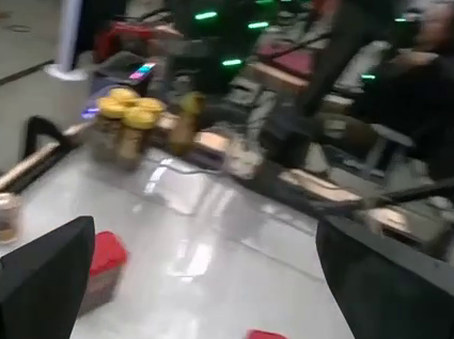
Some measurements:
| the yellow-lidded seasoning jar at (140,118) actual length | 10.7 cm |
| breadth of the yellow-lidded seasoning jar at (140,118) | 4.8 cm |
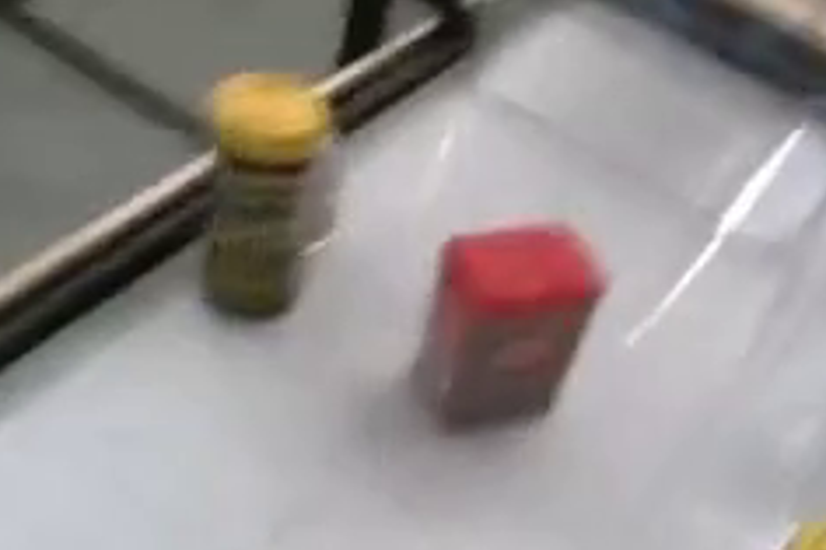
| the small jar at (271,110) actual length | 11.2 cm |
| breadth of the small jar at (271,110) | 5.2 cm |
